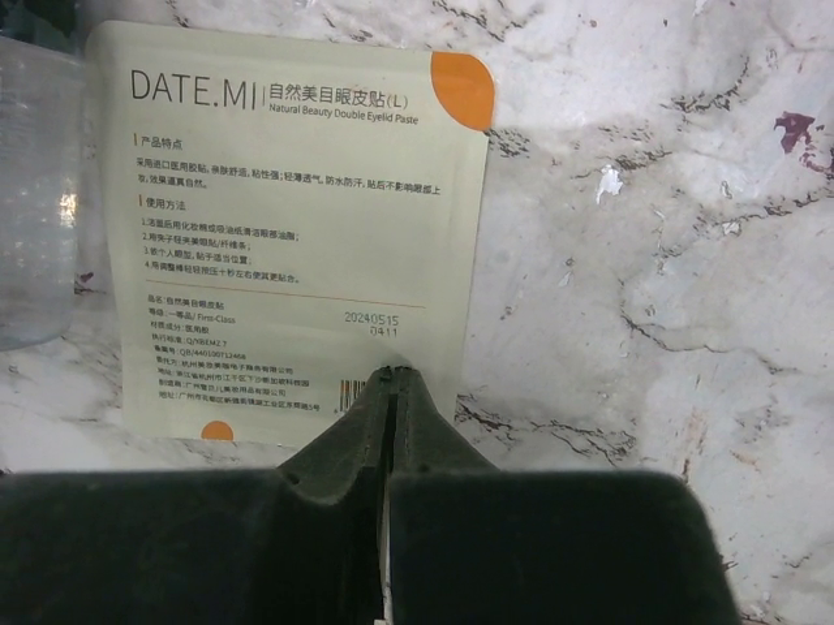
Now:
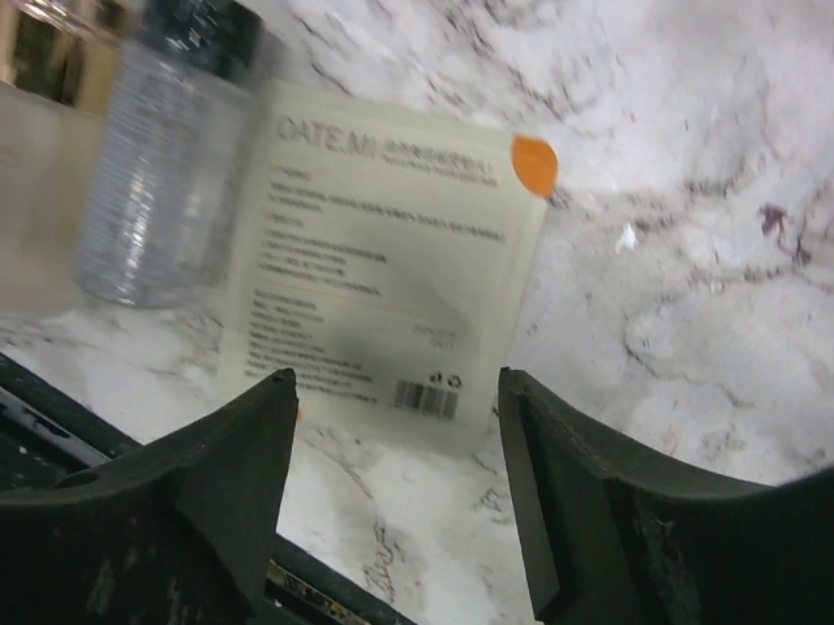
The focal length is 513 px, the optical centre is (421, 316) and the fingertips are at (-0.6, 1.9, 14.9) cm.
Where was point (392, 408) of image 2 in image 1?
[338, 413]
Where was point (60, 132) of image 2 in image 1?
out of view
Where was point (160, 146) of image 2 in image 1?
out of view
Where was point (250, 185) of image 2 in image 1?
[113, 166]
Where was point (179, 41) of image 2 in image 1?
out of view
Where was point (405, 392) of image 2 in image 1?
[351, 393]
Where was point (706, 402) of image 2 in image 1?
[736, 374]
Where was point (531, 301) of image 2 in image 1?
[497, 276]
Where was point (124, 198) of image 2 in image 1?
out of view
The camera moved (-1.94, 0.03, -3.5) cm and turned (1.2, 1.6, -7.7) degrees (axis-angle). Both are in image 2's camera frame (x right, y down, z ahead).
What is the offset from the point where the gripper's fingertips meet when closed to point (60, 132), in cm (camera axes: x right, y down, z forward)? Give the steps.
Match in image 1: out of view, so can't triangulate
Depth ≈ 14.1 cm
Right of the camera ≈ -10.1 cm
Down from the camera ≈ -5.1 cm
Offset = (right, down, depth) - fingertips = (-10.1, -5.1, 14.1) - (-0.6, 1.9, 14.9) = (-9.5, -7.0, -0.8) cm
If I closed now, would that point be between the fingertips? no
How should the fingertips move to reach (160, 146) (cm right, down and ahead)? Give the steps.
Match in image 1: out of view, so can't triangulate
Depth ≈ 13.8 cm
Right of the camera = (x - centre x) · depth / focal length = (160 - 421) · 13.8 / 513 = -7.0 cm
Down from the camera = (y - centre y) · depth / focal length = (146 - 316) · 13.8 / 513 = -4.6 cm
Offset = (right, down, depth) - fingertips = (-7.0, -4.6, 13.8) - (-0.6, 1.9, 14.9) = (-6.4, -6.5, -1.1) cm
If I closed now, would that point be between the fingertips? no
